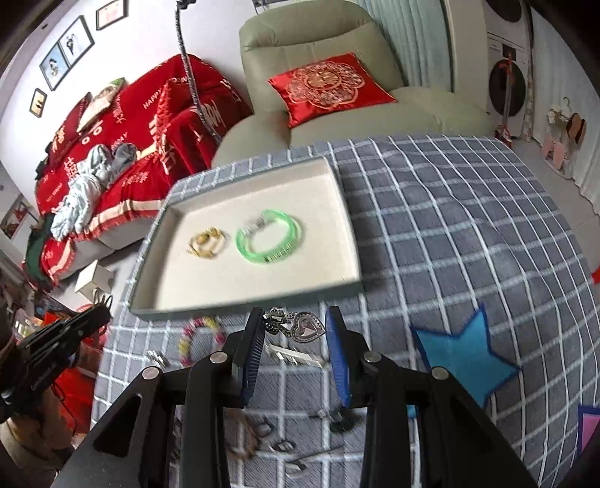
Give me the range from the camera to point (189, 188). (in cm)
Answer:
43.8 centimeters.
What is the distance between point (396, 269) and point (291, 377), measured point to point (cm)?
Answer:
14.6 centimeters.
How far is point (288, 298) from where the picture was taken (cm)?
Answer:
20.6 centimeters.
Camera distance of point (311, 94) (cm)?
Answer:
69.1 centimeters.
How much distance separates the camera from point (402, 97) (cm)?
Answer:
65.4 centimeters.
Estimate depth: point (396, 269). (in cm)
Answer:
21.9 centimeters.
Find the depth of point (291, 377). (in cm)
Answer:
18.7 centimeters.
